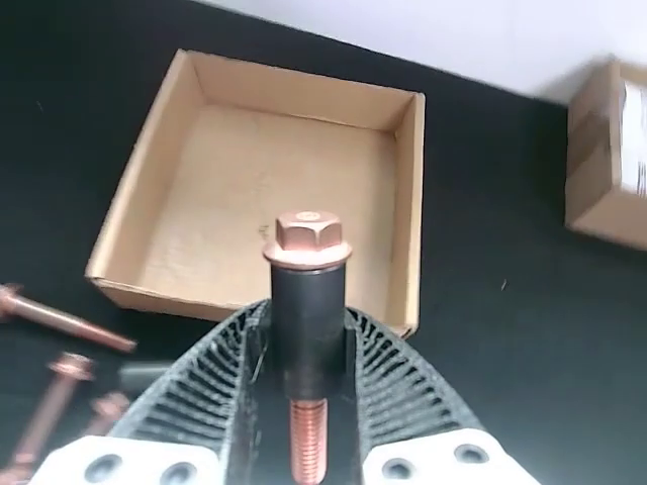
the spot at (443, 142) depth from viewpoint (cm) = 33.3
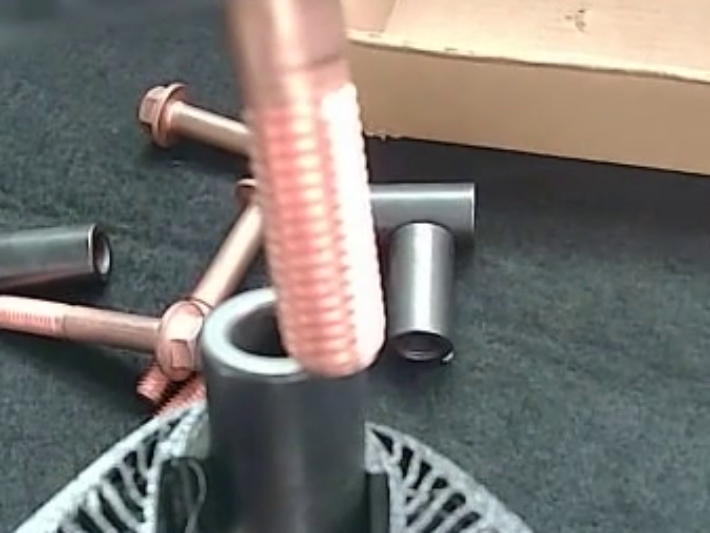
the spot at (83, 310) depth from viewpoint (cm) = 27.1
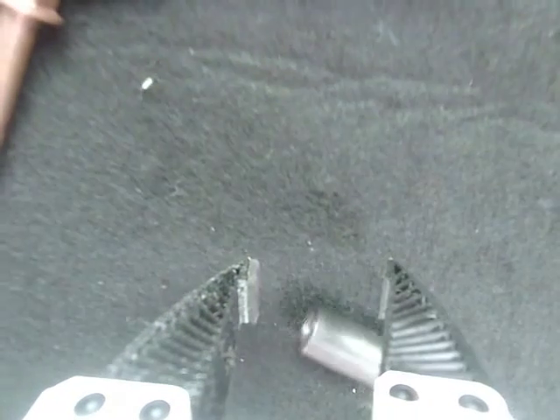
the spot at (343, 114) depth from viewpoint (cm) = 13.5
